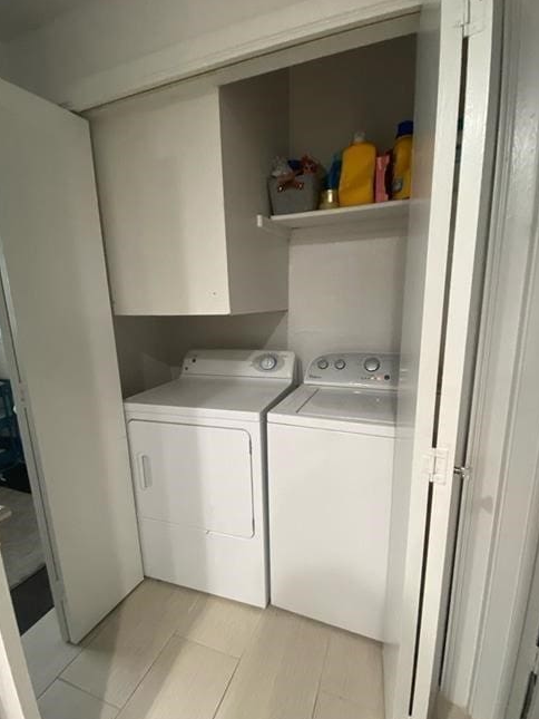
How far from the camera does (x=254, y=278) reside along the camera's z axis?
173 cm

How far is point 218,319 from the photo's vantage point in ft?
7.55

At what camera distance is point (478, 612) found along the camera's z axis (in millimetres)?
1165

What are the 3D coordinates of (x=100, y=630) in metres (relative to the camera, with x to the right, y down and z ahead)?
(-0.79, 1.27, 1.58)

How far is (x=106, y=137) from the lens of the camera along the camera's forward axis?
5.21 ft

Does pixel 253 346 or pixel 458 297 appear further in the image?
pixel 253 346

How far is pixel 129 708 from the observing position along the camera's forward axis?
49.4 inches

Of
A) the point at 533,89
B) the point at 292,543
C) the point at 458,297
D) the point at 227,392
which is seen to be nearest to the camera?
the point at 458,297

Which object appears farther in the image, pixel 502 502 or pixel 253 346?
pixel 253 346

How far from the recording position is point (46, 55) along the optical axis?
154 centimetres

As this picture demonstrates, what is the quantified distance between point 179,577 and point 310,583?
71cm

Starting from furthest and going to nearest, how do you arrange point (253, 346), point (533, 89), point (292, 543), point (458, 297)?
point (253, 346)
point (292, 543)
point (533, 89)
point (458, 297)

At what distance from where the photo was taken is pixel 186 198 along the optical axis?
1514mm

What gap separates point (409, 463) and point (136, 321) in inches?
67.1

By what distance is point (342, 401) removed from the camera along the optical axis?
1657 millimetres

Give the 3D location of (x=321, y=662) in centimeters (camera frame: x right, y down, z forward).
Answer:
(22, 127, 144)

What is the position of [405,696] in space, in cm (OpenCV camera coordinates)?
(38, 94, 96)

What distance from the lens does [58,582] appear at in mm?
1446

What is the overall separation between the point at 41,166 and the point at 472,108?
142cm

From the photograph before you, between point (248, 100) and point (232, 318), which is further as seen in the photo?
point (232, 318)

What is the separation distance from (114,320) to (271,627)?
169 cm

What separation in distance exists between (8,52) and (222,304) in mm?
1438

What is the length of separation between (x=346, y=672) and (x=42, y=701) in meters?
1.19
